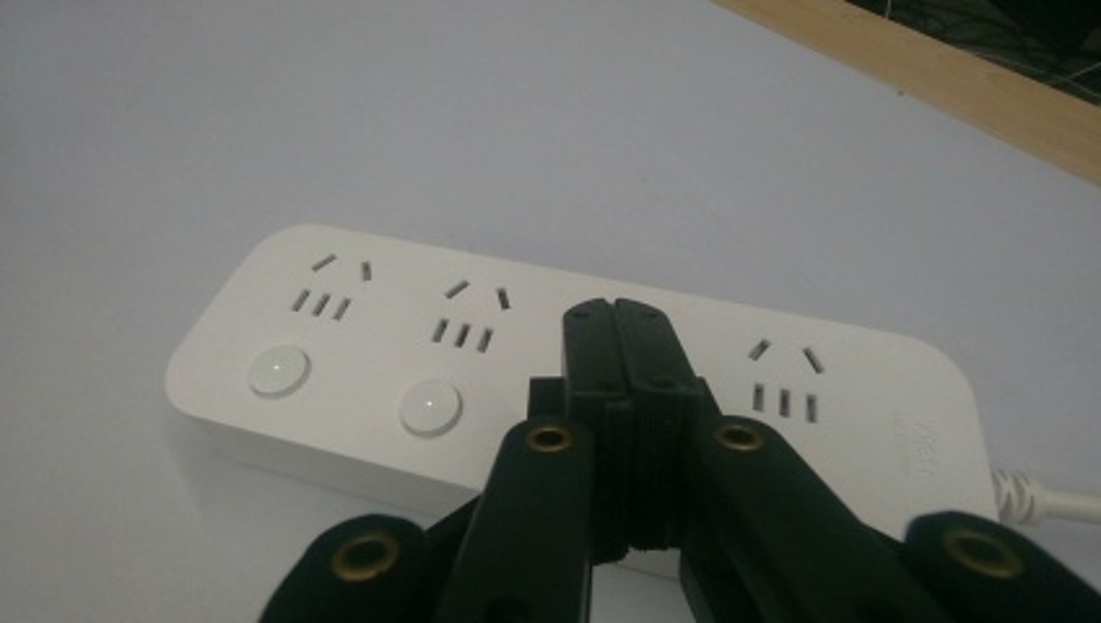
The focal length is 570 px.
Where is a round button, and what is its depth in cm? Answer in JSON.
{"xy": [281, 364], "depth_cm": 14.5}
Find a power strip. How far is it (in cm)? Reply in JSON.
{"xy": [364, 349], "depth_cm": 14.9}
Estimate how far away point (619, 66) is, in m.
0.285
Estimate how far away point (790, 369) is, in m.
0.143
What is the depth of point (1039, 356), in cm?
18.3
